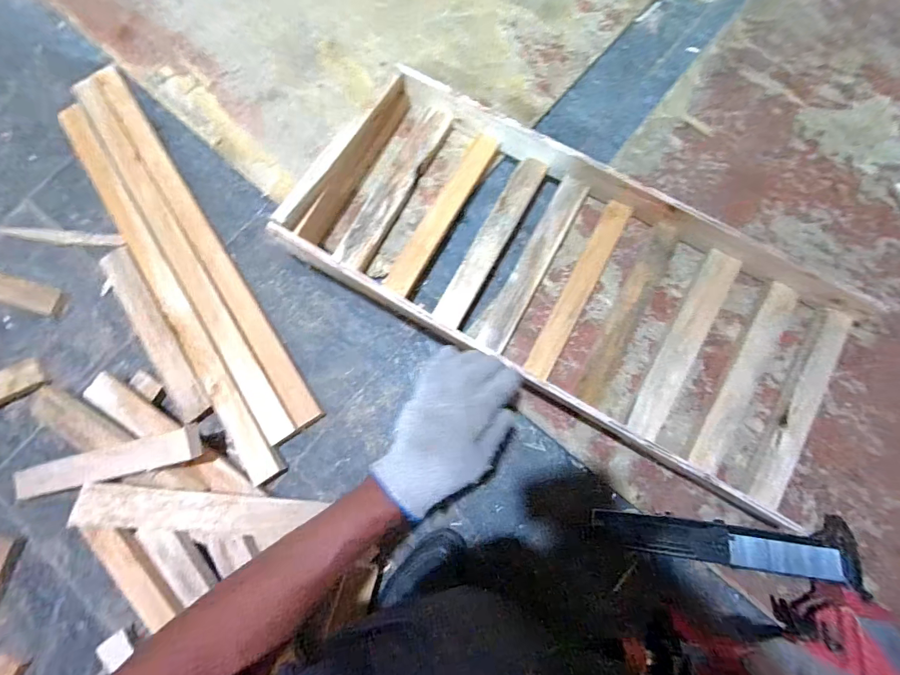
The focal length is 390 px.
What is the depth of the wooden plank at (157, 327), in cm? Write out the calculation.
Endpoints: (111, 251), (198, 417)
Real size: about 26.3 cm
Size in the image = sqrt((198 - 111)^2 + (417 - 251)^2) = 187 px
Depth = focal length * real size / size in the image = 390 * 26.3 / 187 = 54.9 cm
